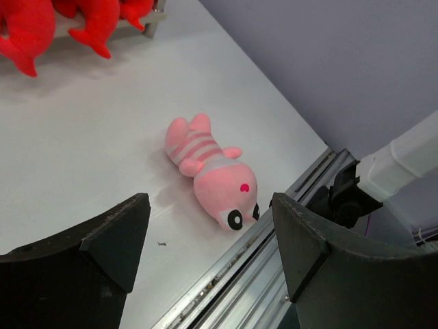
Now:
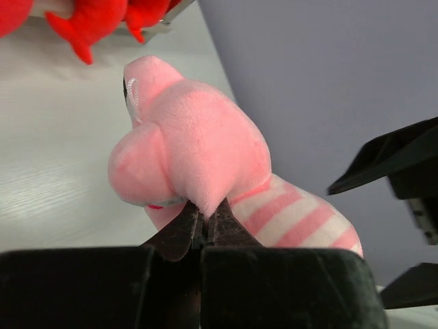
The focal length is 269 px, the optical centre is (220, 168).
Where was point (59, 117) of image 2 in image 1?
[100, 104]
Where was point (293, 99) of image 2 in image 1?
[303, 34]
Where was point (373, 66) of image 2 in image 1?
out of view
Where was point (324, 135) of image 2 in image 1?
[346, 54]
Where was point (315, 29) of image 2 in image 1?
out of view
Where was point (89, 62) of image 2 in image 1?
[107, 55]
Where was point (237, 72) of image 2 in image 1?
[246, 36]
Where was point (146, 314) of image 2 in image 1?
on the gripper
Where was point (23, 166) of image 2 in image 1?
[85, 139]
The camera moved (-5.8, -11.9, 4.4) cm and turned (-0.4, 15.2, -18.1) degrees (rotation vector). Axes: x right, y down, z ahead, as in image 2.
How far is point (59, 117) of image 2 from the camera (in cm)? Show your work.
Same point in image 1: (100, 104)
Lens distortion: small
Without the rotation = (100, 104) rotated by (0.4, -15.2, 18.1) degrees = (34, 39)
Parallax in y = 39 − 117 = -78 px
Pixels from centre = 39 − 168 = -129 px
Depth = (focal length × move down − pixels from centre × move ahead) / parallax = (269 × (-11.9) − (-129) × 4.4) / (-78) = (-3201.1 − (-567.6)) / (-78) = -2633.5 / (-78) = 33.8 cm
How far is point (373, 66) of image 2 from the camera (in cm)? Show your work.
Same point in image 1: out of view, so can't triangulate
Depth by eye ≈ 57.6 cm
